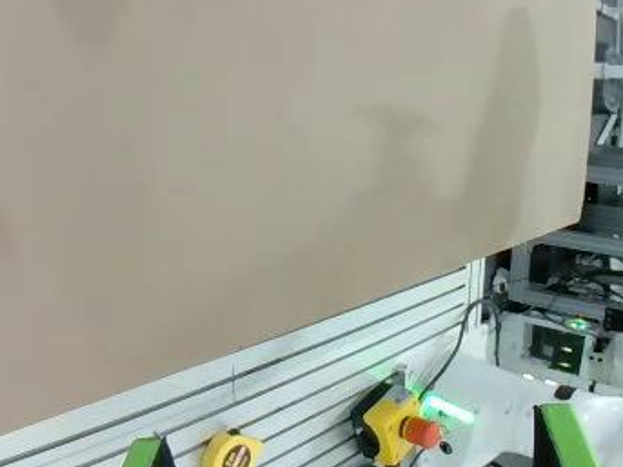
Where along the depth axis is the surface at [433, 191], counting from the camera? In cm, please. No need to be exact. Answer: 63cm
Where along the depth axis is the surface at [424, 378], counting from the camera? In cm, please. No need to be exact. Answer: 94cm
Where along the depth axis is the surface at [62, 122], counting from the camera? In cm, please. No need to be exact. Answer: 34cm
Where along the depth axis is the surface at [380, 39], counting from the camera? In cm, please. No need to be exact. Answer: 53cm
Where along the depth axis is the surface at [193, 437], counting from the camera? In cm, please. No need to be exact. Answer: 63cm
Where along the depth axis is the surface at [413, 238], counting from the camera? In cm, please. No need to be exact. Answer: 62cm
